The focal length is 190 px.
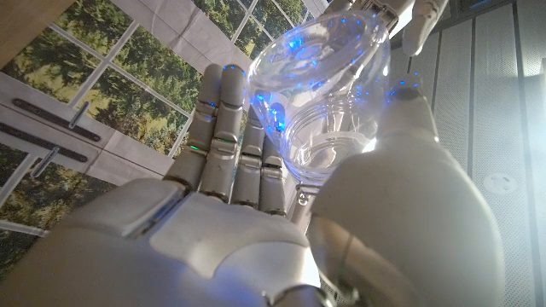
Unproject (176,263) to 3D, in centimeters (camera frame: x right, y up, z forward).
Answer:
(-2.8, -2.6, 5.2)

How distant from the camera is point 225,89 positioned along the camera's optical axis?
0.110 m

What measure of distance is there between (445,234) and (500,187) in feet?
4.948

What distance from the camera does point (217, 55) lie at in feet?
1.868

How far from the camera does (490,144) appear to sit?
3.625 feet

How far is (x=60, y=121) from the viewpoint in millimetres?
371

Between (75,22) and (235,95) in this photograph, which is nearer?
(235,95)

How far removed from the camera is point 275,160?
121mm

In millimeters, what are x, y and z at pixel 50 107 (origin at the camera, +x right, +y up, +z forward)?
(-429, 93, 363)

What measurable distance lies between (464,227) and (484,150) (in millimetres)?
1584

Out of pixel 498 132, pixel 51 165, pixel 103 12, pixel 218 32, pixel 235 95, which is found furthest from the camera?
pixel 498 132

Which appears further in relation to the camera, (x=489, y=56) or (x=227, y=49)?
(x=489, y=56)

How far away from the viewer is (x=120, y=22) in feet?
1.411

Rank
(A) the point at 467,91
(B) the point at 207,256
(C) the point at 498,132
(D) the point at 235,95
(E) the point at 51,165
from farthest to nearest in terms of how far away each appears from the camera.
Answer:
(A) the point at 467,91 > (C) the point at 498,132 > (E) the point at 51,165 > (D) the point at 235,95 > (B) the point at 207,256

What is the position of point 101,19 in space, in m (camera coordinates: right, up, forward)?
(-0.375, 0.280, 0.411)

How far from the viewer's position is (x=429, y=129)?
7.0 cm

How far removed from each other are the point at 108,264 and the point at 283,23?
2.781 feet

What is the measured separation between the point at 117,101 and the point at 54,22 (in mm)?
153

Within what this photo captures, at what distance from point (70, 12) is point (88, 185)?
0.322 metres

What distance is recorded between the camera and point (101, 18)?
410mm

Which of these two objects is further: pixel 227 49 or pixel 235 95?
pixel 227 49

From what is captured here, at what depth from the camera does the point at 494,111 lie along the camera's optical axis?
1.157m
